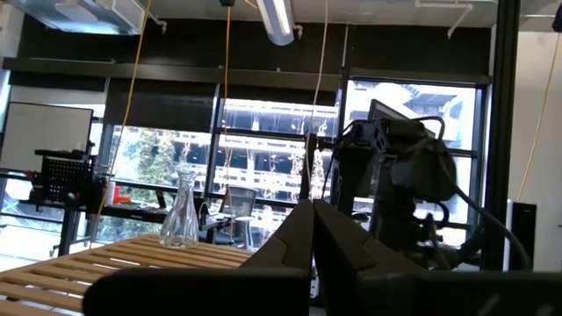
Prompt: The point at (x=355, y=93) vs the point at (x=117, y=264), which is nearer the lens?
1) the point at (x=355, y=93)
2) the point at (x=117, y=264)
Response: 2

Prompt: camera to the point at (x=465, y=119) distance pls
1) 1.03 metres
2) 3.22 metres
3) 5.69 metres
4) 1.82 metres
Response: 2

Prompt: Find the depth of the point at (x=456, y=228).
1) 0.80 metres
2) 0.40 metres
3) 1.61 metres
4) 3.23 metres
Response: 4

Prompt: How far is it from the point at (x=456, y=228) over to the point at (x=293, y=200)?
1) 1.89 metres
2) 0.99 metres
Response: 1

